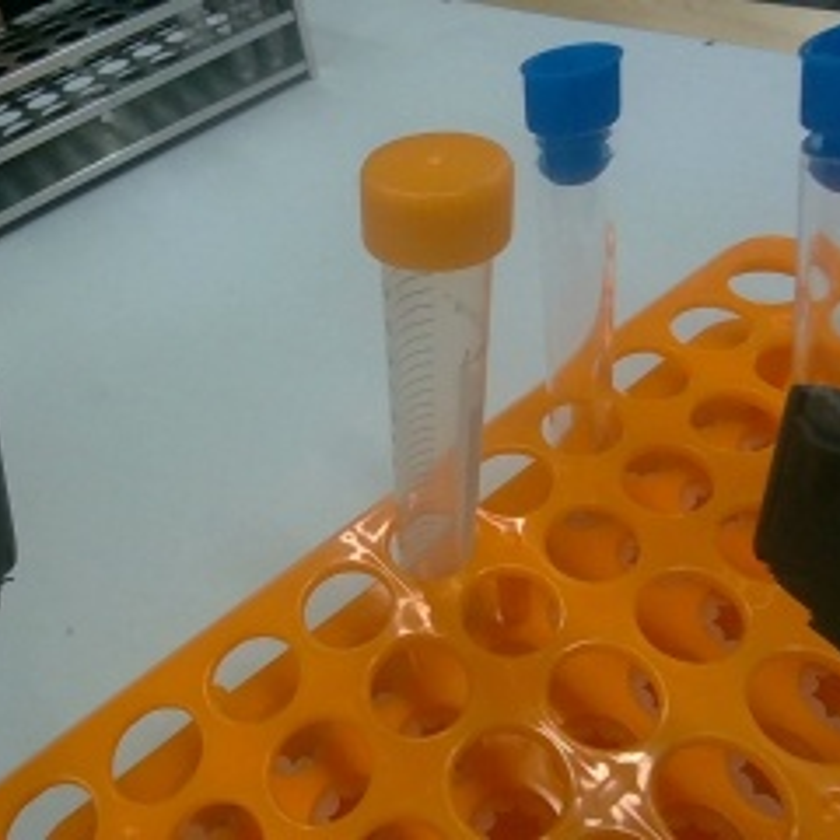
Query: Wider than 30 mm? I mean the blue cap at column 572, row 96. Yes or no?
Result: no
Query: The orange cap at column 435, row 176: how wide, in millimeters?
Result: about 20 mm
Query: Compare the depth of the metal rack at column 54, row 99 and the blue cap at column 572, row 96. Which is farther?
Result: the metal rack
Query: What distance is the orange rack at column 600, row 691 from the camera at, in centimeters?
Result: about 13.3 cm
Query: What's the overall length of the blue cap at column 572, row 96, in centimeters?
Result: about 2.2 cm
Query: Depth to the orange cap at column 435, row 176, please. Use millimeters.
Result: about 99 mm
